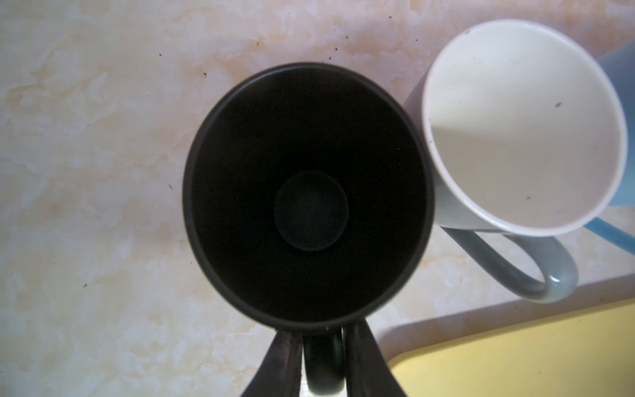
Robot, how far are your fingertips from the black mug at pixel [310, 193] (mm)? 81 millimetres
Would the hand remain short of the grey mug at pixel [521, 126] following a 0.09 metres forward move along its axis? No
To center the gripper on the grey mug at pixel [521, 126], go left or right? Right
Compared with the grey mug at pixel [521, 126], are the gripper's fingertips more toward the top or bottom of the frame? Bottom
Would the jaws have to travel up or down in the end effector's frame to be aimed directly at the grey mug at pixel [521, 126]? Up
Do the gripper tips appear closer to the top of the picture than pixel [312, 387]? Yes
